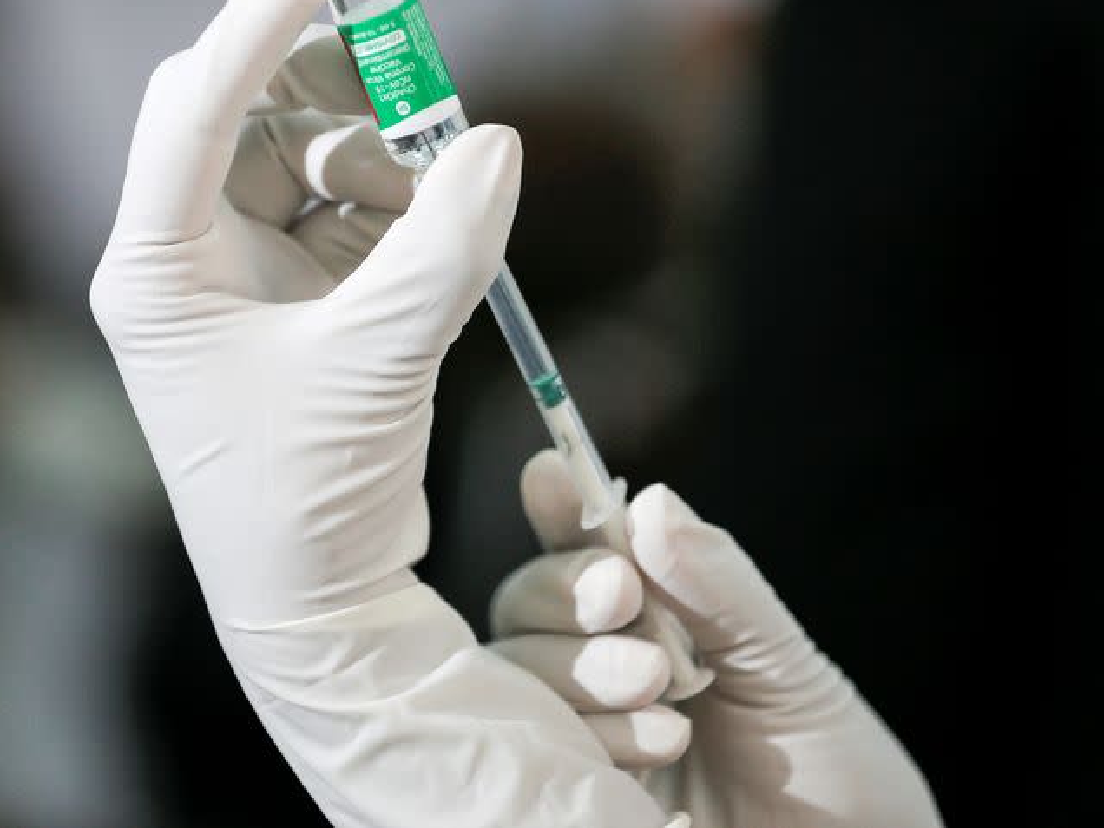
Tell me: the white latex glove at (749,650) or the glass vial at (394,54), which is nearer the camera?
the glass vial
